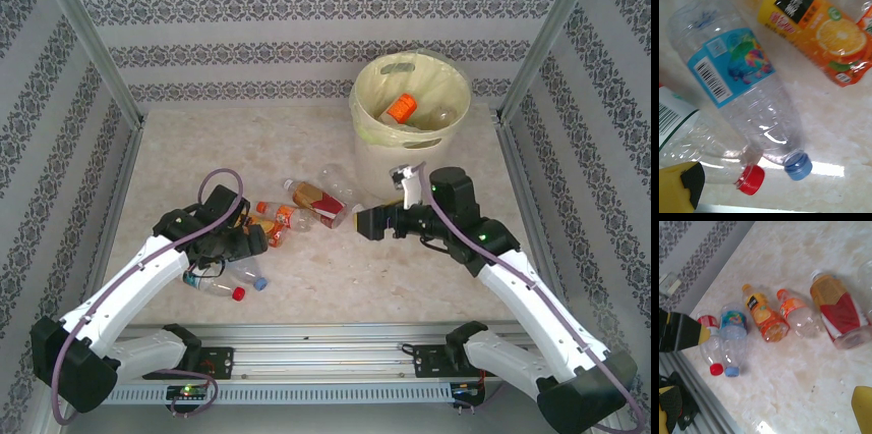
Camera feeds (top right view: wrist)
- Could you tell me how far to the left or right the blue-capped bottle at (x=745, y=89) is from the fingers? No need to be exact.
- Left: 4cm.
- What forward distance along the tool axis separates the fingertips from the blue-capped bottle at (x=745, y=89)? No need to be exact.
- About 7cm.
